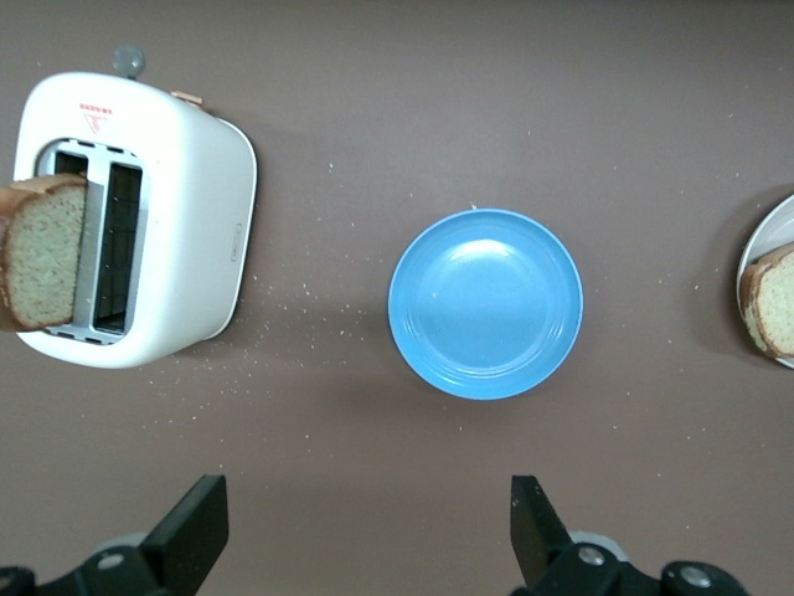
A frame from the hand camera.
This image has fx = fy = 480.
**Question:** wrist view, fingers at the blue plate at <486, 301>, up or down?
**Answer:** up

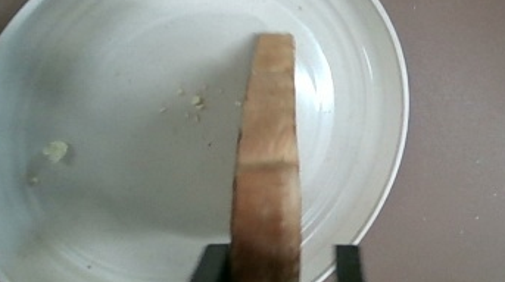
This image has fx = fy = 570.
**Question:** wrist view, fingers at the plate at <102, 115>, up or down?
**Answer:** up

